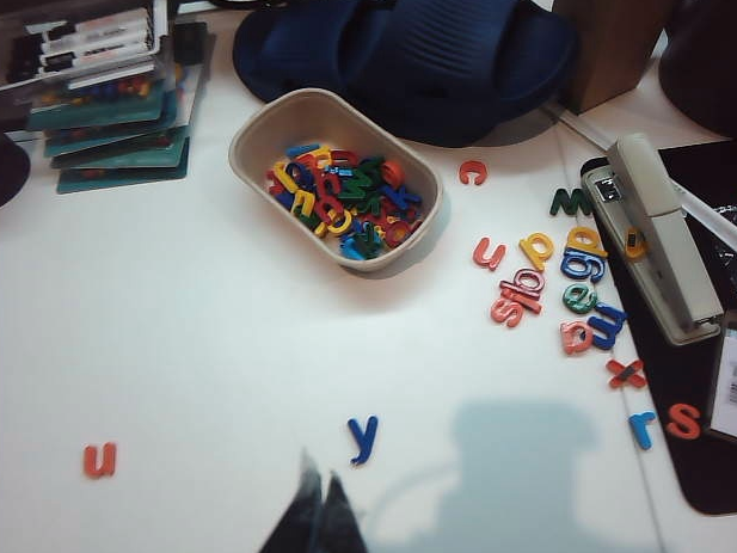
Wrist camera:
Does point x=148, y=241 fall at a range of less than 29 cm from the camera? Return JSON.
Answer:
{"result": false}
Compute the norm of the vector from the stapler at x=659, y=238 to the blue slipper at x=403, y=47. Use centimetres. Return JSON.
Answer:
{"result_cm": 24}
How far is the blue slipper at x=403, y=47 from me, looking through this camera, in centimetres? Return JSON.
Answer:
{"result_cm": 43}
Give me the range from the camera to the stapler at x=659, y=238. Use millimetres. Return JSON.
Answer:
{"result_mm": 384}
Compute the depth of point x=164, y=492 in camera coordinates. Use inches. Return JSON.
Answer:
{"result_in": 16}
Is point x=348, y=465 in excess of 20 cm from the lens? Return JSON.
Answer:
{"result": true}
